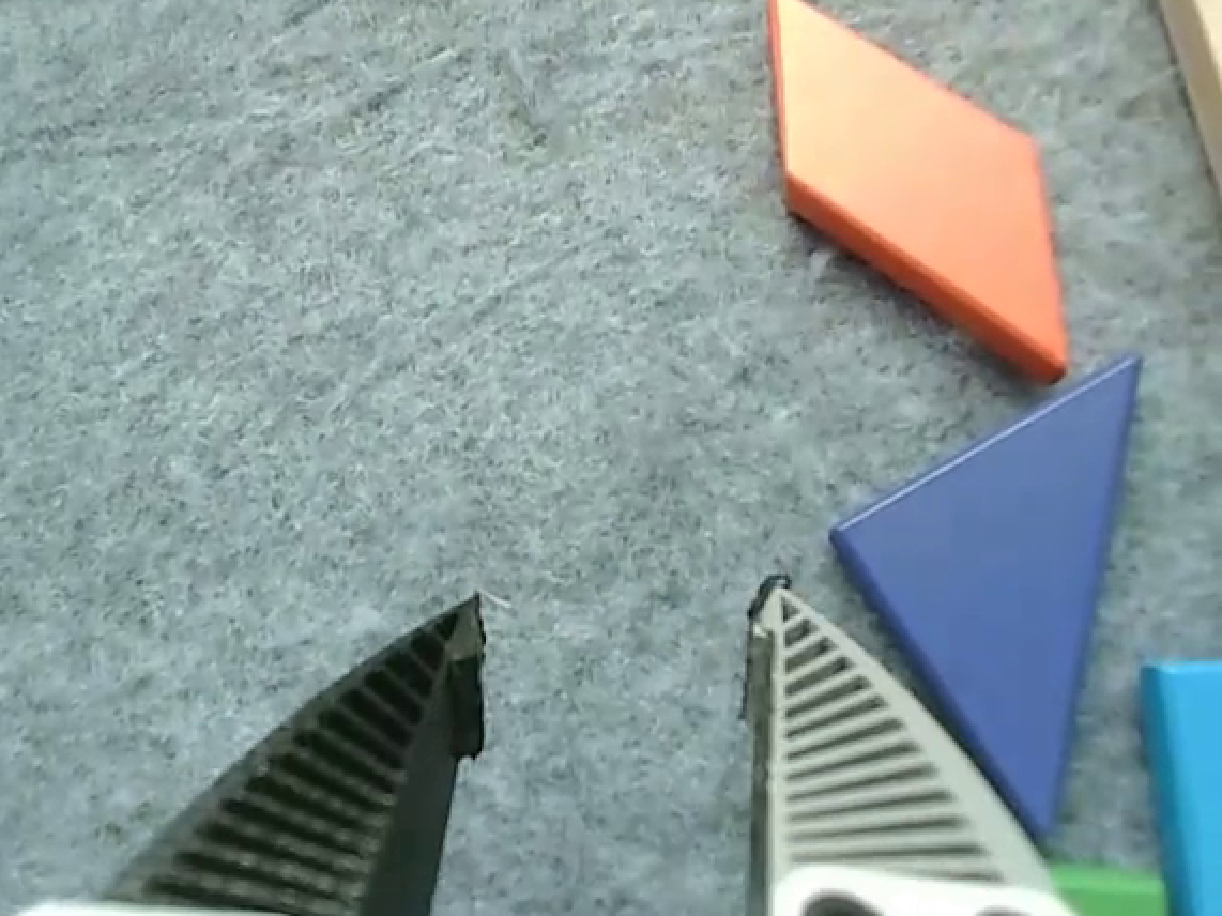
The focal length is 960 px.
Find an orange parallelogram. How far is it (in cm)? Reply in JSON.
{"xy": [925, 185], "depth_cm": 14.0}
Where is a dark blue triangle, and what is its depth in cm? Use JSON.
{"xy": [981, 559], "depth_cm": 12.9}
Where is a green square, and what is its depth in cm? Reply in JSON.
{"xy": [1120, 904], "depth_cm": 11.7}
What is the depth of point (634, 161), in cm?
16.2
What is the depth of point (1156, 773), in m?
0.124
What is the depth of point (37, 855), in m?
0.163
